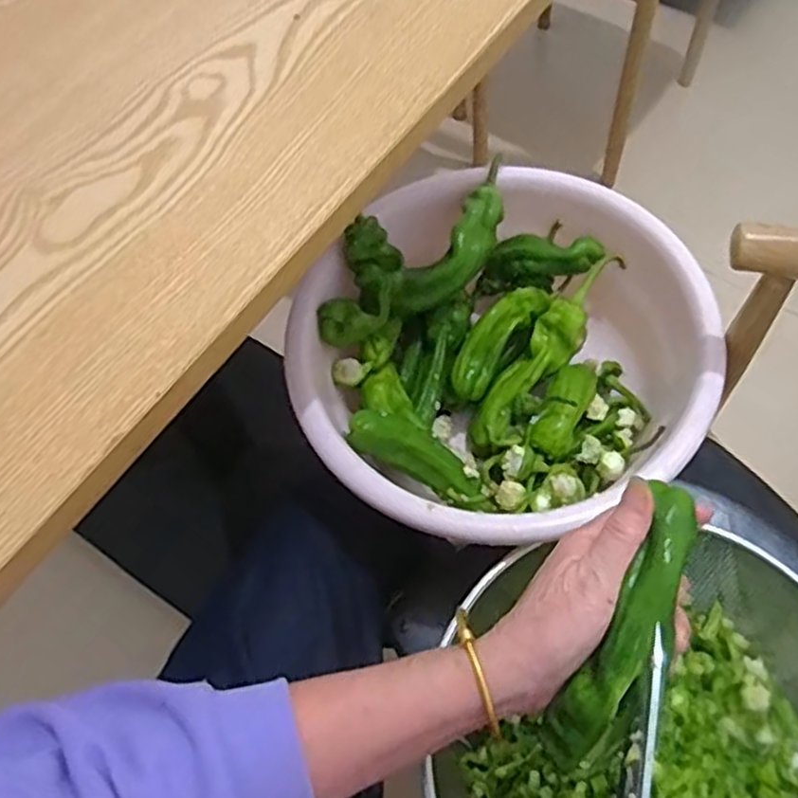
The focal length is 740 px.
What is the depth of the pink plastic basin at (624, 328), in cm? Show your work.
Opposite edges: (284, 355), (724, 355)
Physical size: about 38.3 cm
Size in the image = 724 - 284 = 440 px
Depth = focal length * physical size / size in the image = 740 * 38.3 / 440 = 64.4 cm
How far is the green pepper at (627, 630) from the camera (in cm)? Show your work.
Opposite edges: (691, 495), (568, 767)
Physical size: about 14.8 cm
Size in the image = sqrt((691 - 568)^2 + (767 - 495)^2) = 299 px
Depth = focal length * physical size / size in the image = 740 * 14.8 / 299 = 36.6 cm
